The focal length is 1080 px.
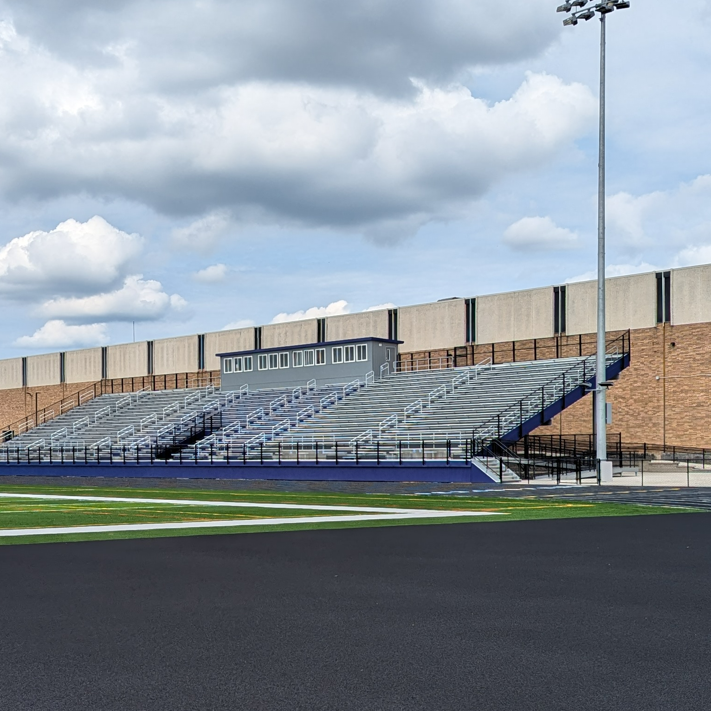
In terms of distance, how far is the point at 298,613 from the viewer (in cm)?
1045

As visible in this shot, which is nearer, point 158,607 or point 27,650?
point 27,650

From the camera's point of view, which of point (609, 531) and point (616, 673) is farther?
point (609, 531)

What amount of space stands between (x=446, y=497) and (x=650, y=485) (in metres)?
10.0

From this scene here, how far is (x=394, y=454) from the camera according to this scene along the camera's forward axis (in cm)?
4808

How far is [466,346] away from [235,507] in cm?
3896

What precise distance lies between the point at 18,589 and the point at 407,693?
267 inches

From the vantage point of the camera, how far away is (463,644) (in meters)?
8.82

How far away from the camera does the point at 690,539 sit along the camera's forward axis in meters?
18.3

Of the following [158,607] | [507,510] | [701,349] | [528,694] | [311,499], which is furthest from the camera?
[701,349]

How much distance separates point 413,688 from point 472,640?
6.18 ft

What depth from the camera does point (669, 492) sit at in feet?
112

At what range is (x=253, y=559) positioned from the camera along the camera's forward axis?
1545cm

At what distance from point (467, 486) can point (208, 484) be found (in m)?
11.5

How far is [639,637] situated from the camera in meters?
9.10

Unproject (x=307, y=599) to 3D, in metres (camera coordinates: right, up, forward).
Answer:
(-0.52, -2.63, 11.38)

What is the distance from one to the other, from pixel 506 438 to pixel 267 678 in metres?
38.8

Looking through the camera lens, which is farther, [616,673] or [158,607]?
[158,607]

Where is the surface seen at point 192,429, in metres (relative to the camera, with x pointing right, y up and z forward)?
(-10.01, -4.66, 65.88)

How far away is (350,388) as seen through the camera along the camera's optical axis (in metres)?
62.2

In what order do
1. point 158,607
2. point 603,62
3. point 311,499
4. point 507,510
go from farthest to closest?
point 603,62 > point 311,499 > point 507,510 > point 158,607

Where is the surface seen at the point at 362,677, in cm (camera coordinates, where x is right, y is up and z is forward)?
(5, -232, 756)

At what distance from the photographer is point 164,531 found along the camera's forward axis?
20896 millimetres
